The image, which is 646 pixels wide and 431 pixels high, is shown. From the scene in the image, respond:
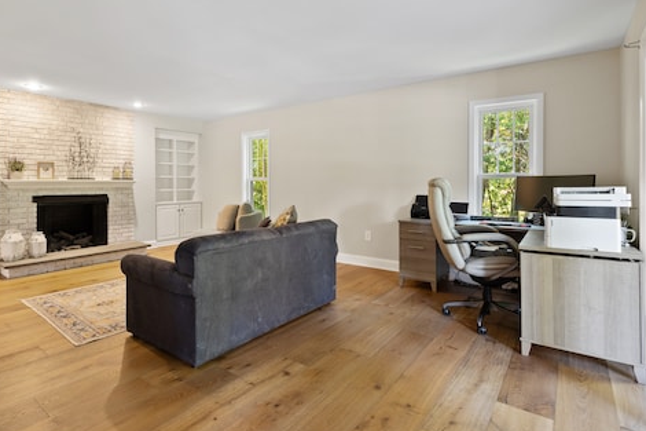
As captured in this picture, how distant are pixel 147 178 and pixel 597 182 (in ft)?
19.8

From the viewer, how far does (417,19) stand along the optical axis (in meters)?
2.81

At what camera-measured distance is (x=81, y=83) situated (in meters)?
4.06

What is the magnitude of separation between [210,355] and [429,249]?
2608 millimetres

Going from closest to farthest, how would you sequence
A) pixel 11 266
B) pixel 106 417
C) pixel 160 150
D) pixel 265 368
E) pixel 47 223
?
pixel 106 417
pixel 265 368
pixel 11 266
pixel 47 223
pixel 160 150

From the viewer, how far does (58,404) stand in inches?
73.7

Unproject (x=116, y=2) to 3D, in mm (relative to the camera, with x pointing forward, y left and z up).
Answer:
(2286, 1423, 1465)

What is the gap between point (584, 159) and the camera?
12.4 feet

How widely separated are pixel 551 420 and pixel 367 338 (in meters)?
1.17

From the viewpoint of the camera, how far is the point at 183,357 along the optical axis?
233cm

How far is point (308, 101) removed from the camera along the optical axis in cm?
545

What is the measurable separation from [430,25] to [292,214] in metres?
1.98

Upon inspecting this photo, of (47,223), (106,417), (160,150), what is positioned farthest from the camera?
(160,150)

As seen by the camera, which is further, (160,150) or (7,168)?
(160,150)

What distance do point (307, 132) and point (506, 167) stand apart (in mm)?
2713

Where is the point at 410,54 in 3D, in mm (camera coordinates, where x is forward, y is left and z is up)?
(3559, -813, 1549)

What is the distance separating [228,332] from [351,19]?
2436mm

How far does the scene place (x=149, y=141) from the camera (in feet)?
19.7

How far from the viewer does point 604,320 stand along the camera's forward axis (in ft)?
8.10

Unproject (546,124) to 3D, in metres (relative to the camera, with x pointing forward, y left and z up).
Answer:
(3.93, -2.20, 0.92)

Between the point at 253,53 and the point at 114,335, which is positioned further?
the point at 253,53

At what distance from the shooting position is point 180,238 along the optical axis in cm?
678

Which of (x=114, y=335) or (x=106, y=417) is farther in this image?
(x=114, y=335)
